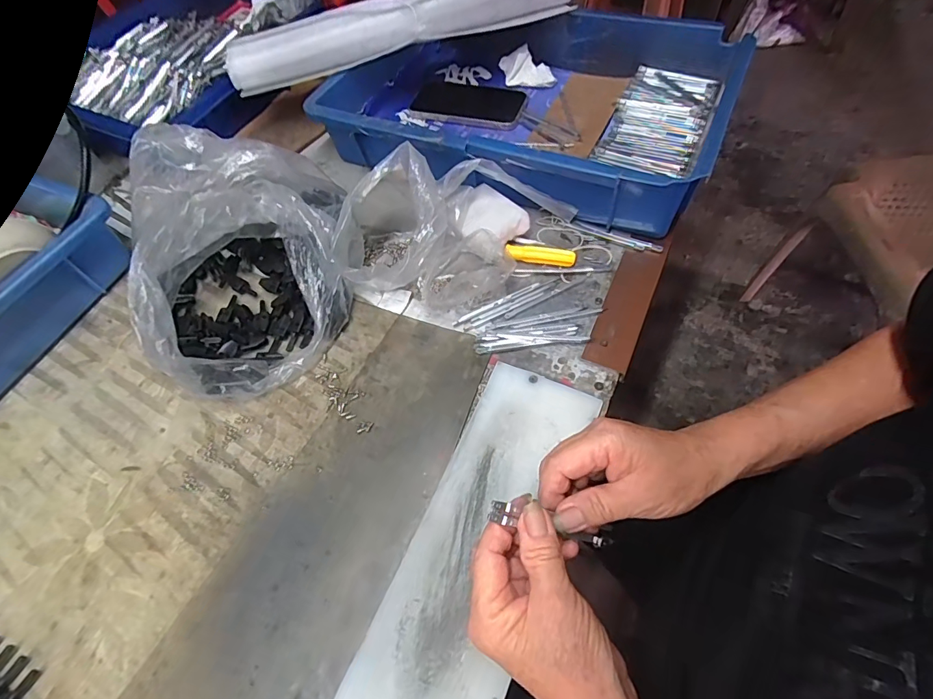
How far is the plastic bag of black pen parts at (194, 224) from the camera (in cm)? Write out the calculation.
Endpoints: (239, 137), (239, 399)
True span ≈ 23.8 cm
Apparent span = 399 - 137 = 262 px
Focal length ≈ 450 px
Distance from the camera = focal length · true span / apparent span = 450 · 23.8 / 262 = 40.9 cm
